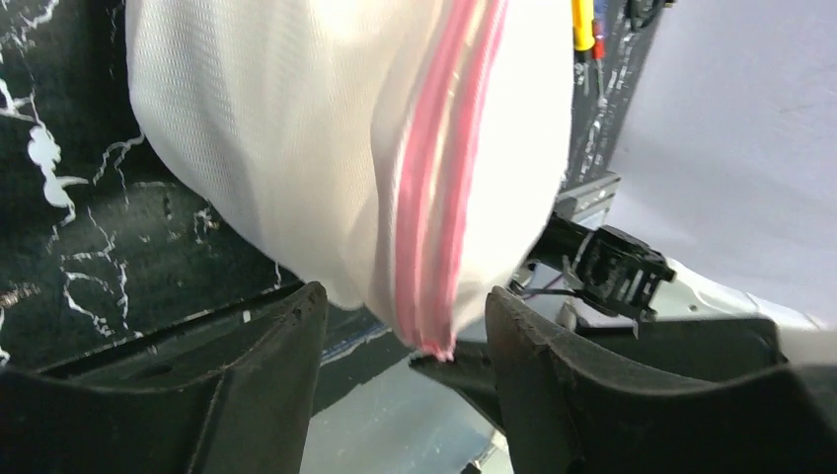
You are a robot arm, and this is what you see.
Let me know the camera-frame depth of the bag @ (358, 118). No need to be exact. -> Roughly 5 in.
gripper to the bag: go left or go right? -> Left.
